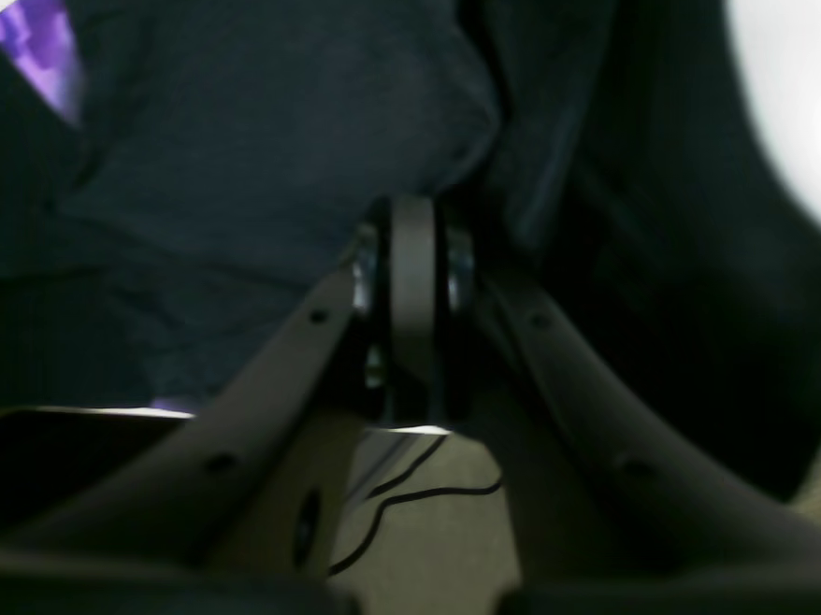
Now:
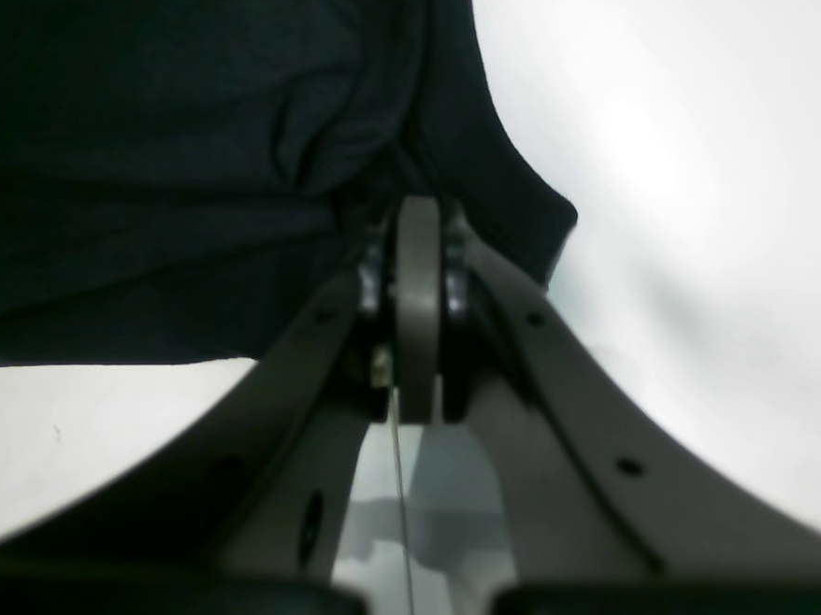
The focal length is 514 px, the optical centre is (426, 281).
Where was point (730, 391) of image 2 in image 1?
[806, 0]
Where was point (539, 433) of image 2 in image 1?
on the gripper
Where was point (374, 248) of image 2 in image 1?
on the gripper
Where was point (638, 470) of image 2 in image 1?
on the gripper
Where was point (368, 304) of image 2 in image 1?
on the gripper
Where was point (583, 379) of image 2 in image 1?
on the gripper
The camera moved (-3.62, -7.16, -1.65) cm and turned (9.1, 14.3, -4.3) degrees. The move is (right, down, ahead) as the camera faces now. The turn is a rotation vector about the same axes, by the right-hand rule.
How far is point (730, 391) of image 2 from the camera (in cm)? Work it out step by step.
Same point in image 1: (806, 0)
Lens distortion: small
Without the rotation = (806, 0) rotated by (-9.1, -14.3, 4.3) degrees = (633, 146)
Disparity in y = 146 - 391 = -245 px
Pixels from centre = 146 - 281 = -135 px
Depth = (focal length × move down - pixels from centre × move ahead) / disparity = (514 × (-7.16) - (-135) × (-1.65)) / (-245) = (-3680.24 - 222.75) / (-245) = -3902.99 / (-245) = 15.9 cm
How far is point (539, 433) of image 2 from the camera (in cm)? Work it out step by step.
Same point in image 1: it moves with the camera, so can't triangulate
Depth ≈ 6.9 cm
